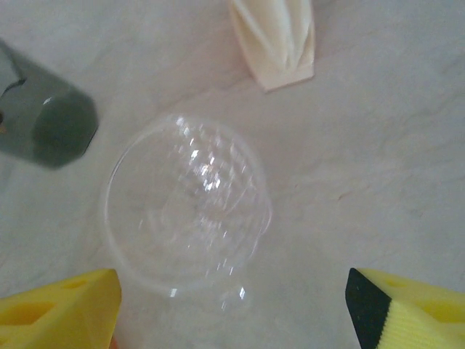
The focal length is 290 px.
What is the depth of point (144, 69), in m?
0.305
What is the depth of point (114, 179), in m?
0.186
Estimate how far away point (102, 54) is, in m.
0.325
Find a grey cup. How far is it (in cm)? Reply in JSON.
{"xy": [43, 127], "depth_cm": 24.5}
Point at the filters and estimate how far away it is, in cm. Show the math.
Position in the image: (277, 39)
Endpoints: (239, 45), (314, 45)
Size in pixels = 314 - 239 = 75 px
Actual size ≈ 6.4 cm
Distance from the camera = focal length × actual size / size in pixels = 290 × 6.4 / 75 = 24.7 cm
